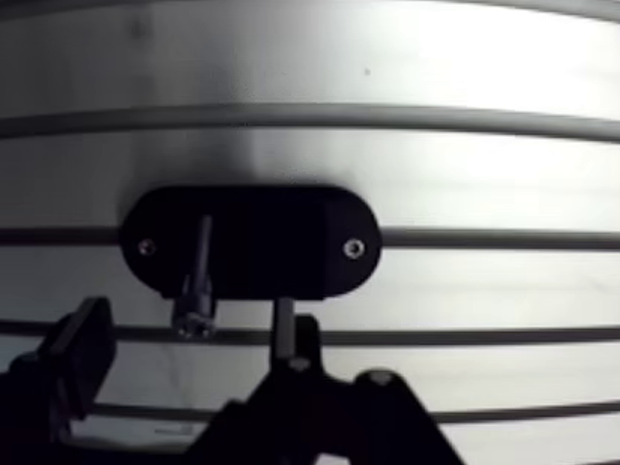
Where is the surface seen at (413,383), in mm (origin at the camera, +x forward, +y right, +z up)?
(265, 50, -71)

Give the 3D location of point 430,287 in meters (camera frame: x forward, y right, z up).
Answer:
(0.243, 0.052, -0.023)

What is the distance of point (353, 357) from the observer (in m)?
0.259

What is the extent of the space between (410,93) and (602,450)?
23.7cm

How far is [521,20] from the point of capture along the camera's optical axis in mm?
195

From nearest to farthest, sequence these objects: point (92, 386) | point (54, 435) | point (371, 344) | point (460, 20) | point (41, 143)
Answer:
1. point (54, 435)
2. point (92, 386)
3. point (460, 20)
4. point (41, 143)
5. point (371, 344)

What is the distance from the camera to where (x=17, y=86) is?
0.673 ft

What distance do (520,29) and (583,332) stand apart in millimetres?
149

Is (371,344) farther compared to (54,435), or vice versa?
(371,344)

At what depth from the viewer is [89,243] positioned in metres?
0.238

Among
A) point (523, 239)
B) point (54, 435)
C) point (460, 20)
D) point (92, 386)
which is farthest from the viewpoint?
point (523, 239)

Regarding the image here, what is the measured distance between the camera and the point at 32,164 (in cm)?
22.0

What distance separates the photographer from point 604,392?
0.269m

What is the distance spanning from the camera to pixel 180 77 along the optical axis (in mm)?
206

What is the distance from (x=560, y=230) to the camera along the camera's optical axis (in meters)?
0.231

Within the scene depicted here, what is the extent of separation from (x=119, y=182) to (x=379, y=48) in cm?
11.4

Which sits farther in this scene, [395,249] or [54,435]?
[395,249]

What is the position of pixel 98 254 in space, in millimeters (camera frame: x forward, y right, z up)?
(238, -92, -9)

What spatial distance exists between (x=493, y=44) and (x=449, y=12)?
0.067ft

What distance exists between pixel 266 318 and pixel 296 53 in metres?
0.115

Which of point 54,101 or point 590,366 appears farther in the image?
point 590,366

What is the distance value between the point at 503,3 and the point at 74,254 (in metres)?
0.205

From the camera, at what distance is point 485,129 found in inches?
8.53
